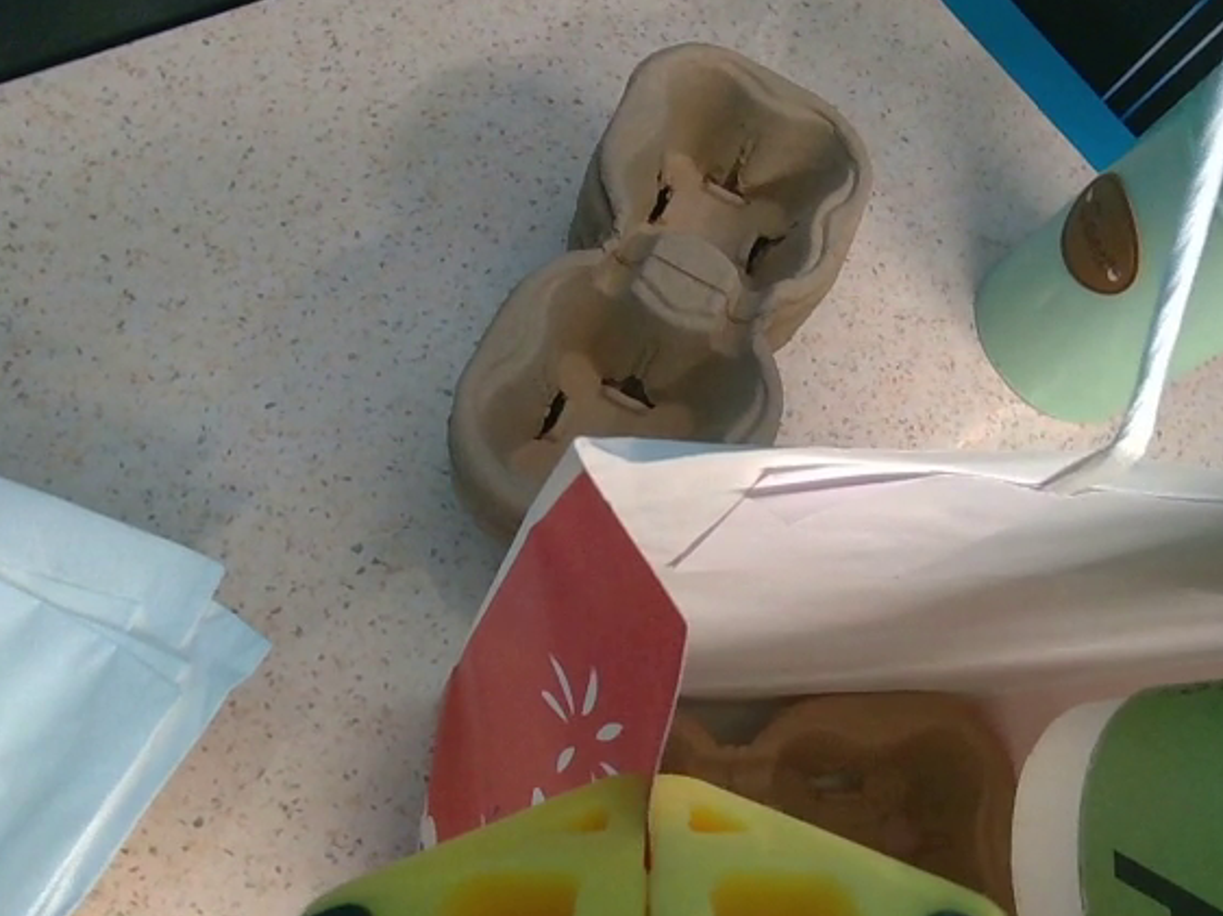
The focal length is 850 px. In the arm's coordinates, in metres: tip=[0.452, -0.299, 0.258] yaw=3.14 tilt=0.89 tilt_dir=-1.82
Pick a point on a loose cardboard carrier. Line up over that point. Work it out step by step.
Loose cardboard carrier: at (671, 270)
Where the gripper would land: (461, 834)
Gap right in the picture ≈ 0.050 m
Gap up in the picture ≈ 0.187 m
Picture right, in the arm's axes = (cos(yaw), sin(yaw)) = (cos(3.14), sin(3.14)) = (-1.000, 0.002)
Picture up, in the arm's axes = (-sin(yaw), cos(yaw)) = (-0.002, -1.000)
Move = gap right × picture right + gap up × picture up = 0.050 × (-1.000, 0.002) + 0.187 × (-0.002, -1.000) = (-0.050, -0.187) m
New position = tip + move = (0.452, -0.299) + (-0.050, -0.187) = (0.402, -0.486) m
Distance to move = √((-0.050)² + (-0.187)²) = 0.194 m
Lined up to begin with (within 0.02 m)? 0.194 ≥ 0.02, so no
